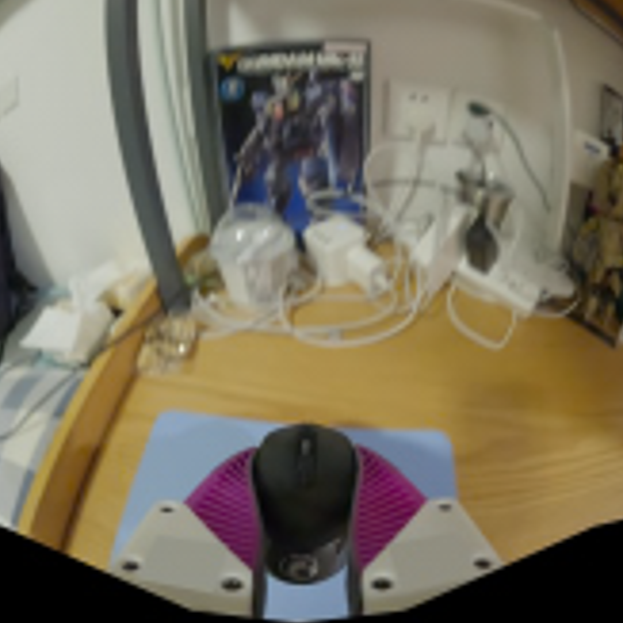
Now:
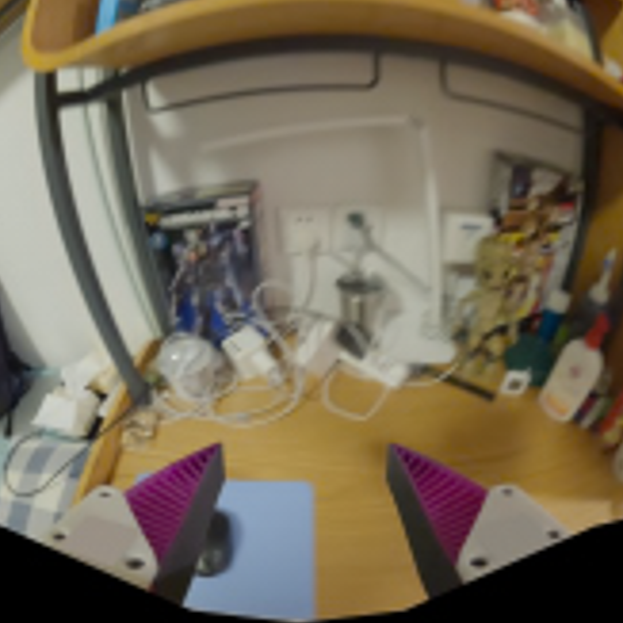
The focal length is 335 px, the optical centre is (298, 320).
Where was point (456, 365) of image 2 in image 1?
[578, 300]
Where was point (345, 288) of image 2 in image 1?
[470, 184]
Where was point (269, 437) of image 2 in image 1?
[375, 364]
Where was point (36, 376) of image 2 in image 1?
[41, 296]
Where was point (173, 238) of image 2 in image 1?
[255, 86]
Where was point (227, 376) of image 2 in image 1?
[305, 279]
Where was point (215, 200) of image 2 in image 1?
[321, 43]
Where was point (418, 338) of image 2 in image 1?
[538, 263]
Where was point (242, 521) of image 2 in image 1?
hidden
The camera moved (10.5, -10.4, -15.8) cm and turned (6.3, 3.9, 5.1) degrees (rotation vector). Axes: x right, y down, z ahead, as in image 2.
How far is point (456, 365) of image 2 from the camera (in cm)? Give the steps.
In image 1: (578, 300)
Lens distortion: too large to triangulate
Estimated depth ≈ 55.1 cm
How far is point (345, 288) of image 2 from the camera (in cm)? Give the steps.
In image 1: (470, 184)
Lens distortion: too large to triangulate
Estimated depth ≈ 56.2 cm
